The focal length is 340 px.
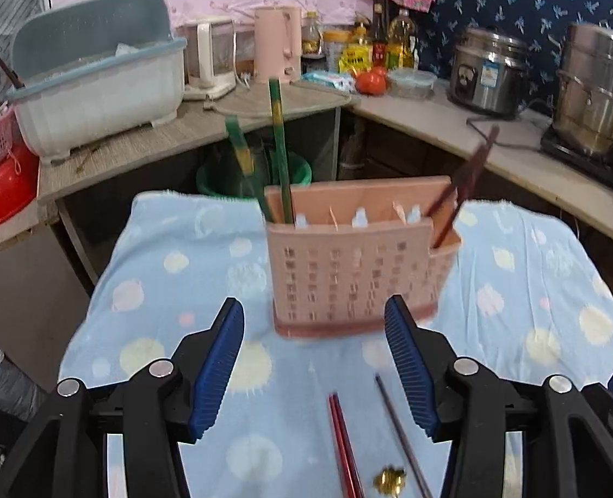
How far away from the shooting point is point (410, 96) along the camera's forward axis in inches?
35.71

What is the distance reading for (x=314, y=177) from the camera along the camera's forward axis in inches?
41.46

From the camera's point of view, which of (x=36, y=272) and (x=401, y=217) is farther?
(x=36, y=272)

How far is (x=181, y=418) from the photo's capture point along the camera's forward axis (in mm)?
67

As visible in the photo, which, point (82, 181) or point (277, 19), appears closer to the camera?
point (82, 181)

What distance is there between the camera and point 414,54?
1.01m

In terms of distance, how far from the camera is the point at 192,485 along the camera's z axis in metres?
0.22

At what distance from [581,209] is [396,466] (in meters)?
0.58

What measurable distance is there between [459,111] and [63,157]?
1.04 m

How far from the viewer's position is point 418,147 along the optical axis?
34.38 inches

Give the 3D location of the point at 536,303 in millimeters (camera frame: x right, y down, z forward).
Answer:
(296, 78, 357)

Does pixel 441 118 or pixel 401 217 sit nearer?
pixel 401 217

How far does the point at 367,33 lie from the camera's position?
96.4 cm

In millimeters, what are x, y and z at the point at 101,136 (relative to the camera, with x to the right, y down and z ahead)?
(-434, -225, 579)

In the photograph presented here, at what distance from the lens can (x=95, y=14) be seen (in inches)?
20.01

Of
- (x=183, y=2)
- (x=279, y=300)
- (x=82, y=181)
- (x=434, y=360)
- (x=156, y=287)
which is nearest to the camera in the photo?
(x=434, y=360)

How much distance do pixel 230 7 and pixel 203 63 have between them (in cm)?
27.4

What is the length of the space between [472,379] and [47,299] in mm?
820

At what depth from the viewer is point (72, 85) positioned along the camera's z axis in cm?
45.5

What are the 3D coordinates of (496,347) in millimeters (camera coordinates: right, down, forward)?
(209, 115, 319)

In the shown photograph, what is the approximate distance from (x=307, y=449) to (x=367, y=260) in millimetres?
175

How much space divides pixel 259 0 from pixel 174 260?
0.90 m

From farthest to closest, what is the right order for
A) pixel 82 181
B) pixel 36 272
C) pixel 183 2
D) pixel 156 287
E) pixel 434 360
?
1. pixel 183 2
2. pixel 36 272
3. pixel 82 181
4. pixel 156 287
5. pixel 434 360
